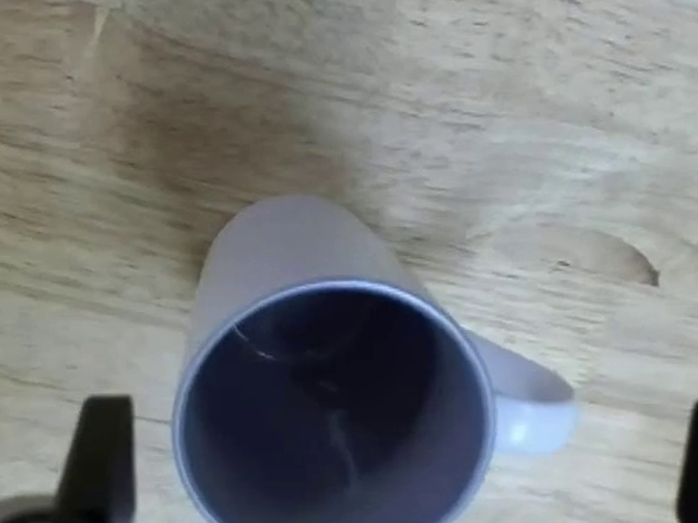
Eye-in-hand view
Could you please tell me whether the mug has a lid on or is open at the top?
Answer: The mug is open at the top, with no lid on it.
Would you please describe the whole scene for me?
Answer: A pale, greyish-lilac mug with a handle is seen from above on a light wooden surface with visible grain. Its dark interior faces the camera, and a soft shadow falls on the wood beside it. Dark gripper parts show at the lower left and right edges of the picture.
Depth to the cup seen at x=333, y=435, please. Answer in cm.
Answer: about 34.0 cm
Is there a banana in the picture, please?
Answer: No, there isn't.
